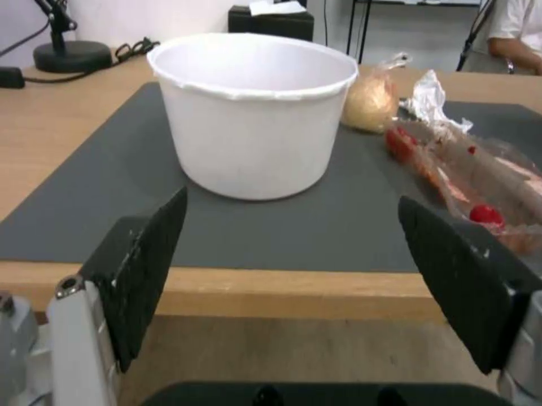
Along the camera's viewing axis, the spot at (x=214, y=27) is 0.766 meters out.
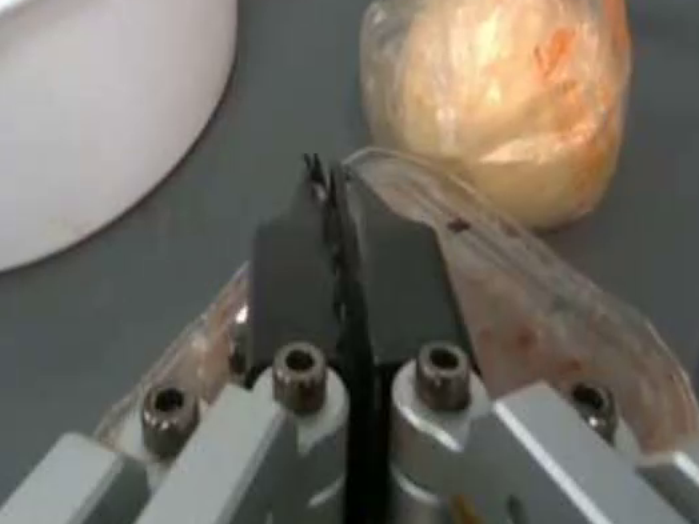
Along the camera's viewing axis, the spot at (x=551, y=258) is 0.216 meters out.
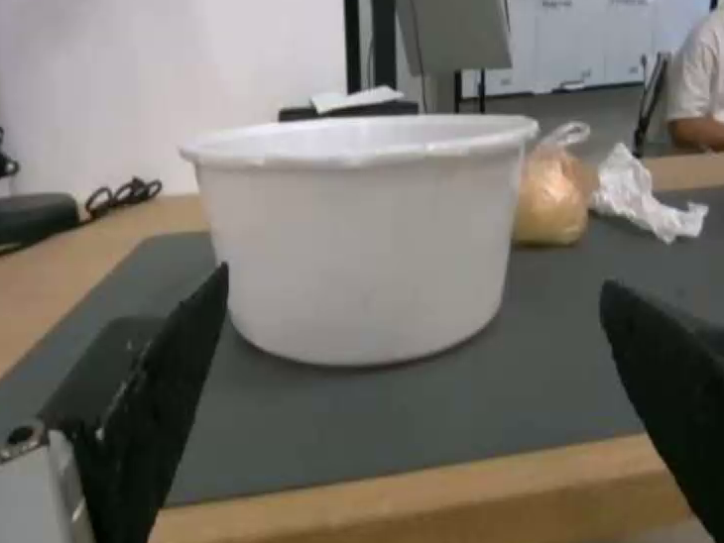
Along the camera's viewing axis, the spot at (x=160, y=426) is 0.093 meters out.
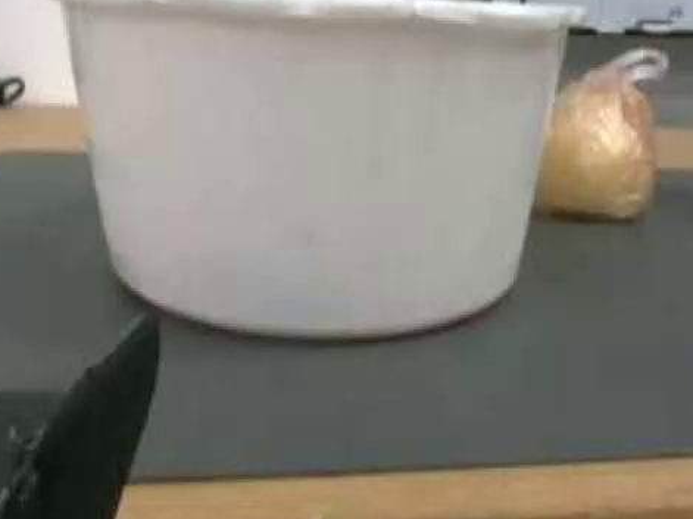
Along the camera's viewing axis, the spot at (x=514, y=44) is 0.260 meters out.
